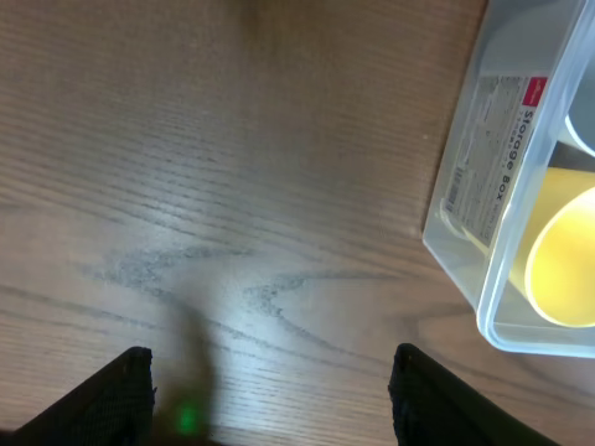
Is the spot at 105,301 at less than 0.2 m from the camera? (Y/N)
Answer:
N.
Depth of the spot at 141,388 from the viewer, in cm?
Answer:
Approximately 8.6 cm.
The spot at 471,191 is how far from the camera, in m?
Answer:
Approximately 0.221 m.
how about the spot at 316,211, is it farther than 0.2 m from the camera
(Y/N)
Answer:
Y.
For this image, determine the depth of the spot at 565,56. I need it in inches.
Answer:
Approximately 6.3 in.
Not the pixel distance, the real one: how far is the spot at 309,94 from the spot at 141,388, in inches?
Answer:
Approximately 7.7 in.
